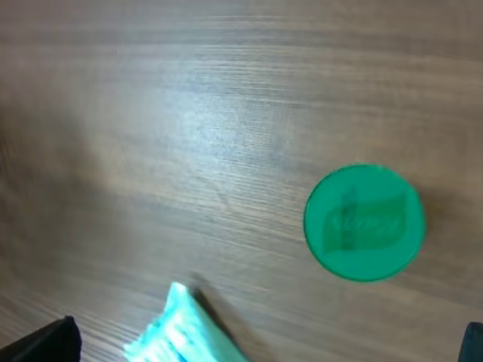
Suppose a straight sweep across the picture passes the white packet at x=184, y=355 and then the green-lidded jar at x=364, y=215. Does it end on the left or right side?
Options: left | right
right
To shift a zoomed-in viewing window from the white packet at x=184, y=355 over to the green-lidded jar at x=364, y=215, would the window move right or left?
Options: left | right
right
